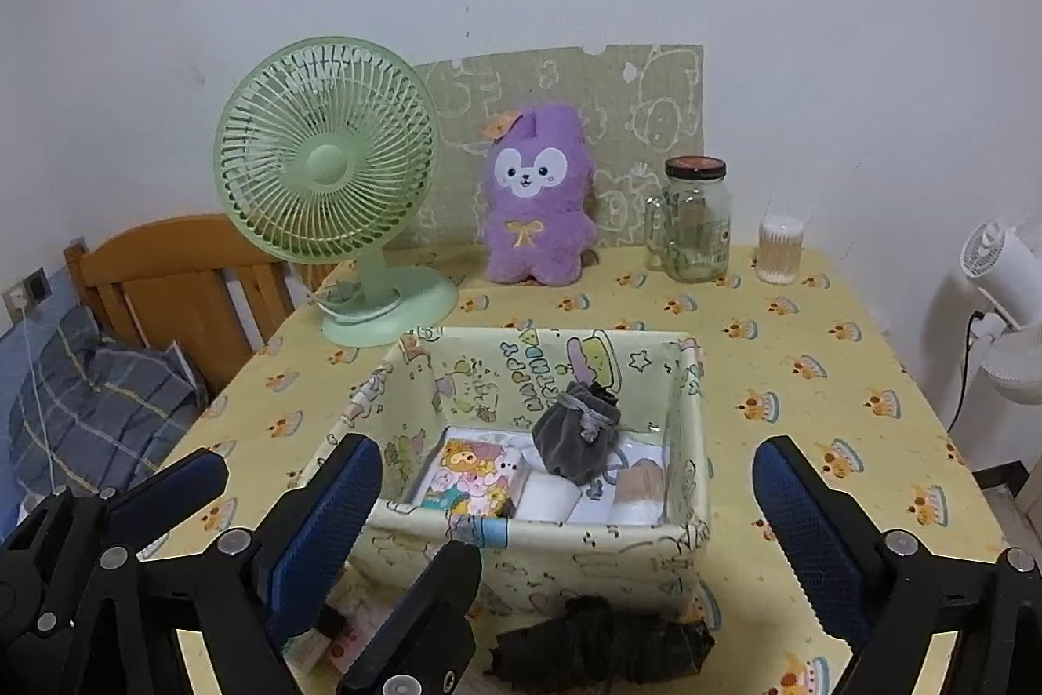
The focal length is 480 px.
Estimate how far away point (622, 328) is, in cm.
49.0
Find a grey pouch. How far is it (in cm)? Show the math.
Position in the image: (576, 432)
Edge pixels: (549, 471), (610, 394)
Size in the image = sqrt((610 - 549)**2 + (471 - 394)**2) = 98 px
Real size ~ 6.0 cm
Depth = focal length * real size / size in the image = 480 * 6.0 / 98 = 29.4 cm
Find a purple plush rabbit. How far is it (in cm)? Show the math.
Position in the image: (537, 173)
Edge pixels: (486, 194), (585, 194)
Size in the image = 585 - 486 = 99 px
Real size ~ 12.0 cm
Depth = focal length * real size / size in the image = 480 * 12.0 / 99 = 58.2 cm
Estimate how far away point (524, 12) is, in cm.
53.1
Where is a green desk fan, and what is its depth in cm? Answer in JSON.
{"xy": [324, 149], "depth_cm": 35.1}
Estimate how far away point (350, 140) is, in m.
0.367
